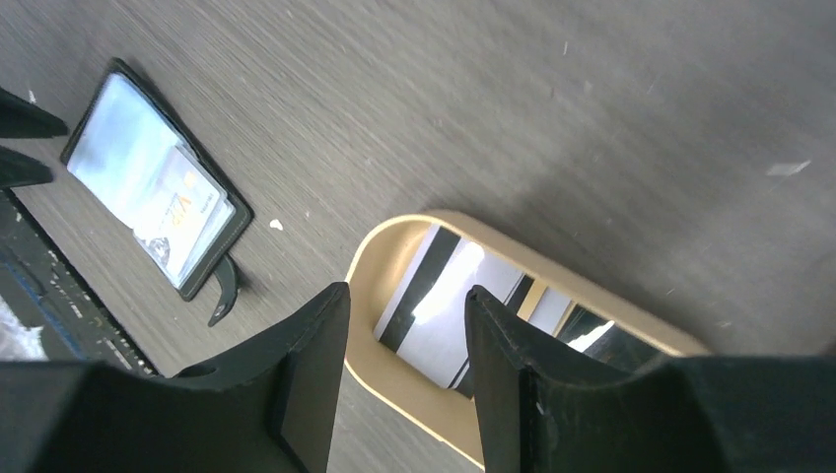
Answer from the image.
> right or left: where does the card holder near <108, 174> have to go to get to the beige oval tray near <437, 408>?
Right
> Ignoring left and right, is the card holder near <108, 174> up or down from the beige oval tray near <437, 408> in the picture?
Up
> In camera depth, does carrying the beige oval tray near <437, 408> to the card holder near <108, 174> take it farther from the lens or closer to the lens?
Farther
